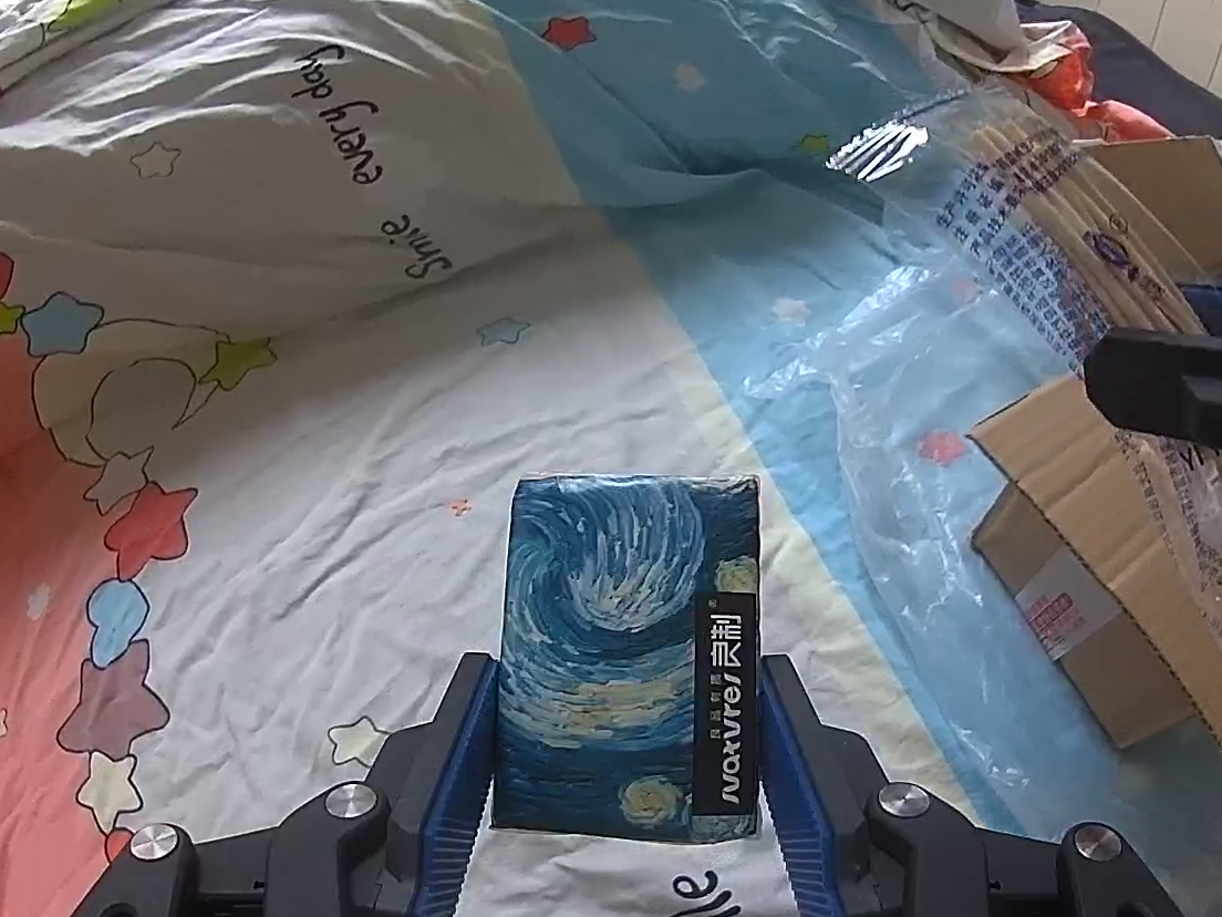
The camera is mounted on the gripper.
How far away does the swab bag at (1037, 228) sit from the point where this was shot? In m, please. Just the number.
0.098
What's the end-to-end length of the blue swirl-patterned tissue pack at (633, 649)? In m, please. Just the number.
0.062
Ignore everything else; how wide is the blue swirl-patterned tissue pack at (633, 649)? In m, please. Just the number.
0.044
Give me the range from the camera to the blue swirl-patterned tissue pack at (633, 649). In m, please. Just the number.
0.110
